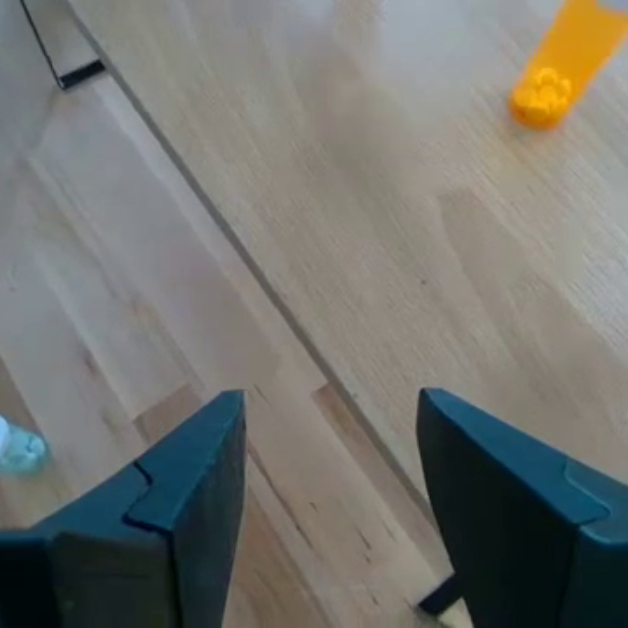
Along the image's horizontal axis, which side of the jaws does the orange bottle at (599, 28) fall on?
right
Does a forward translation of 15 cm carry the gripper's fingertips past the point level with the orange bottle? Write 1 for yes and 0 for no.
1
